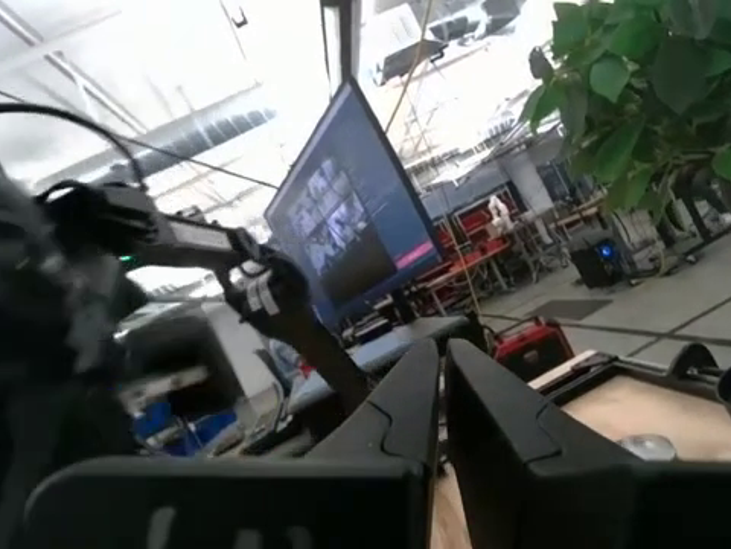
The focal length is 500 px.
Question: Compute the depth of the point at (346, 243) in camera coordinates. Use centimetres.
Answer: Around 123 centimetres

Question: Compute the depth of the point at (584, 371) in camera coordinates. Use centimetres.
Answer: Around 82 centimetres

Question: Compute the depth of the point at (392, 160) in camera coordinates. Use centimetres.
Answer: Around 101 centimetres

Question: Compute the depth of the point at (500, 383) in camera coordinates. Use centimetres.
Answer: Around 8 centimetres

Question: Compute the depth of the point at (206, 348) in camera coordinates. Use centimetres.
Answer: Around 28 centimetres

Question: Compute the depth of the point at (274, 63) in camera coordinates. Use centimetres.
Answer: Around 362 centimetres

